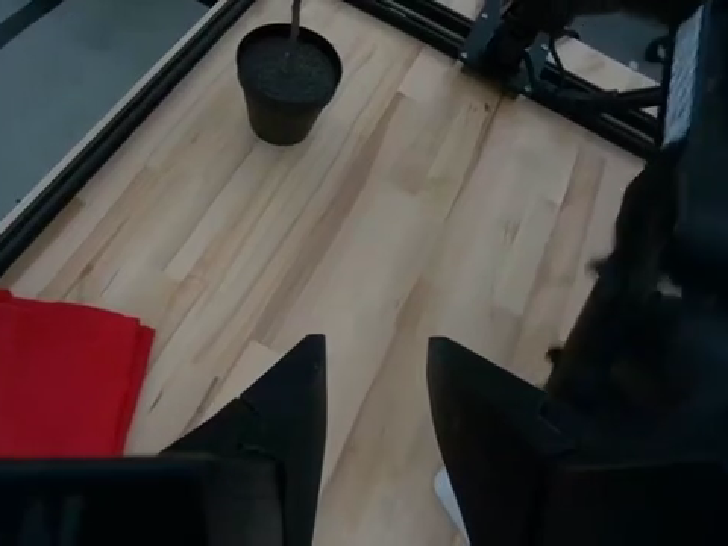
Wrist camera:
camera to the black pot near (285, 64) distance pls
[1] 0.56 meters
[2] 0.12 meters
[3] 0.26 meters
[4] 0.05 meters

1

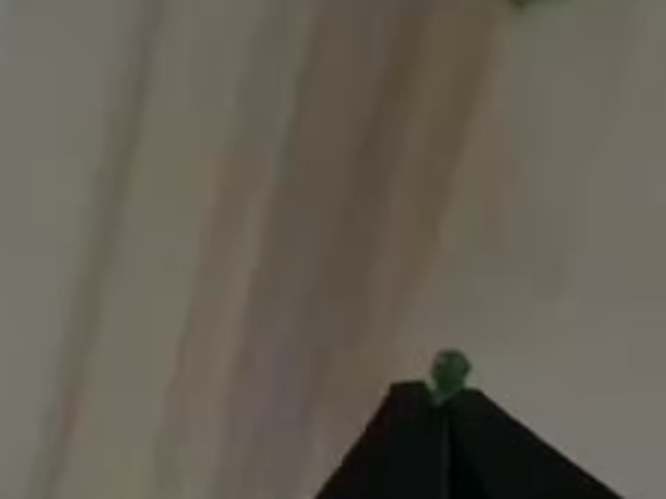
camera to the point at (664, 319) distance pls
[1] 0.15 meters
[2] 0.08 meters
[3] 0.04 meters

1

